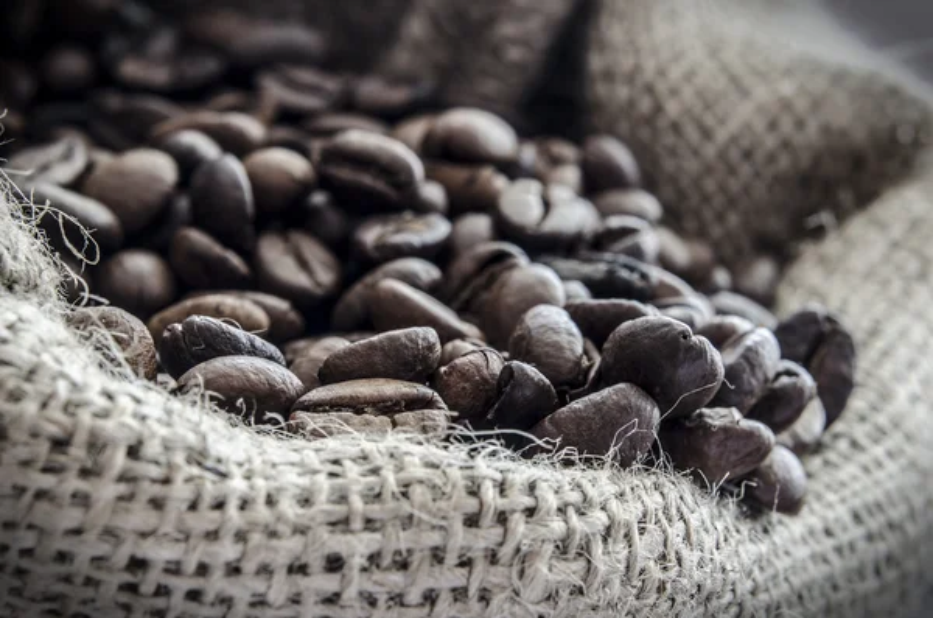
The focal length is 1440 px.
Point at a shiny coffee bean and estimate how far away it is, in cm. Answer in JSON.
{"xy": [209, 344], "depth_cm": 12.6}
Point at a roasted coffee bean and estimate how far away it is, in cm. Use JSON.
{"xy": [369, 397], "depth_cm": 12.3}
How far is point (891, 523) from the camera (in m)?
0.144
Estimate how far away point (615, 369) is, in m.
0.125
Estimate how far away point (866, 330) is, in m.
0.163
